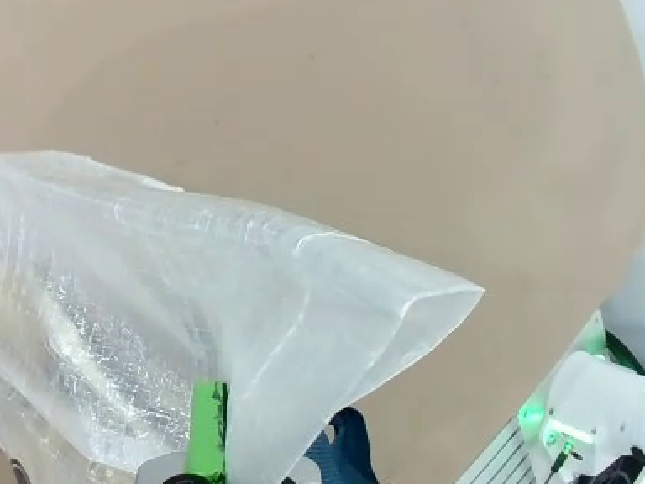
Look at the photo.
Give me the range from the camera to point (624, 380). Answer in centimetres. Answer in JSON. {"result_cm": 73.3}
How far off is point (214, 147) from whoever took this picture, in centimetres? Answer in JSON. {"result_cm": 36.1}
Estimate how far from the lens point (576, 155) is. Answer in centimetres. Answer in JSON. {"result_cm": 58.8}
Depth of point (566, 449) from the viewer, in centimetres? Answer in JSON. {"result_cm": 78.8}
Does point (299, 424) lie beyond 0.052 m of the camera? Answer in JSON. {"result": true}
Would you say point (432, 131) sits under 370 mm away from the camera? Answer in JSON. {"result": false}
